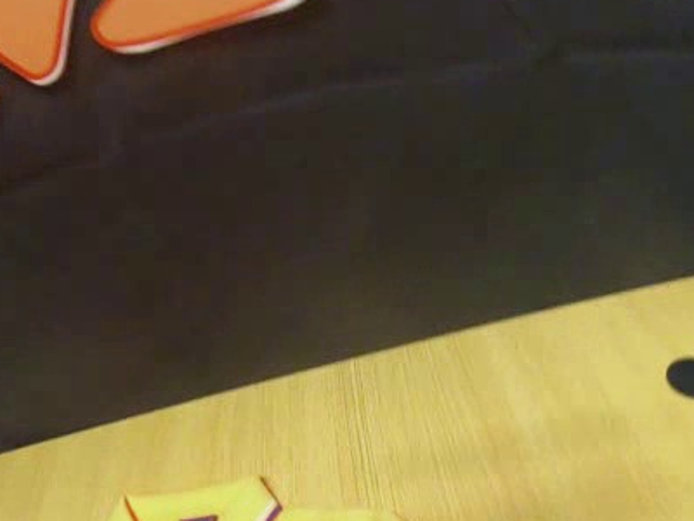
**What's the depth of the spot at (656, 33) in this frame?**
332 mm from the camera.

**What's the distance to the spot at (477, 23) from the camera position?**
336 mm or so.

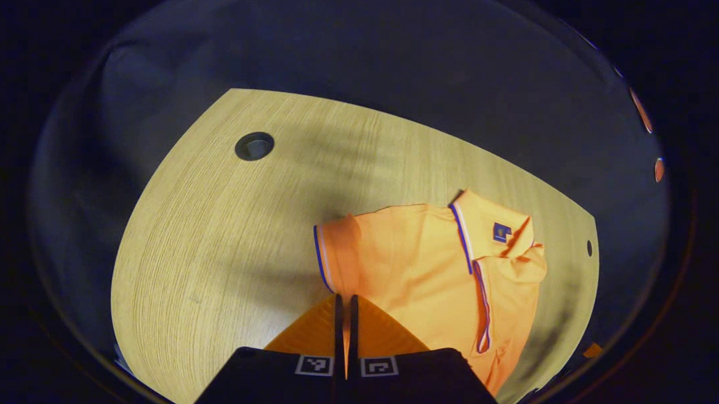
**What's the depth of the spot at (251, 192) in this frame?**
220 mm from the camera.

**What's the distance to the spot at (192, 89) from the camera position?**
241 mm or so.

